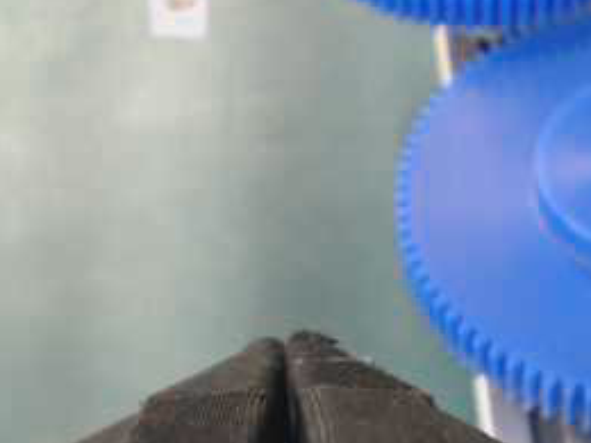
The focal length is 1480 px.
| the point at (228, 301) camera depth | 403 mm |
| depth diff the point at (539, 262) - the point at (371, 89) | -105 mm |
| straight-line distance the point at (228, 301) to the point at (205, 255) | 17 mm |
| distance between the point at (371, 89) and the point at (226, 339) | 95 mm |
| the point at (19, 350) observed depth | 400 mm |
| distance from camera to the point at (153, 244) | 417 mm |
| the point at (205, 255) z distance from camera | 413 mm |
